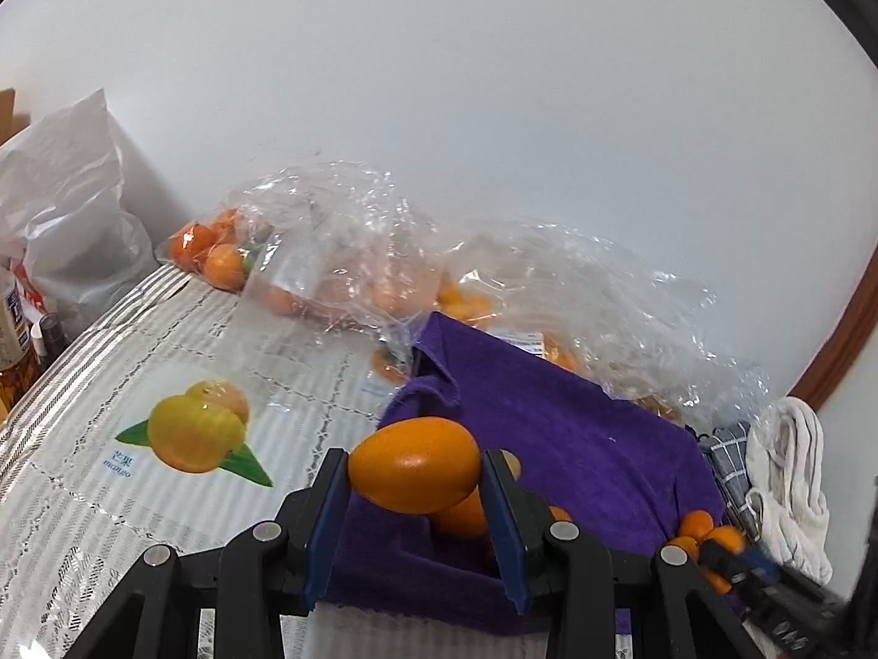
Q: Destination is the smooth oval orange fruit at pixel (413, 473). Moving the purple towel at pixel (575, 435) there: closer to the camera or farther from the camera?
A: closer
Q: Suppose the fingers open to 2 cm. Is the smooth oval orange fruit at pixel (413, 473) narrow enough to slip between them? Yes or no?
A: no
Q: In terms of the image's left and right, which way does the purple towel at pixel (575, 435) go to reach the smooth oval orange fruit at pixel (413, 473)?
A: left
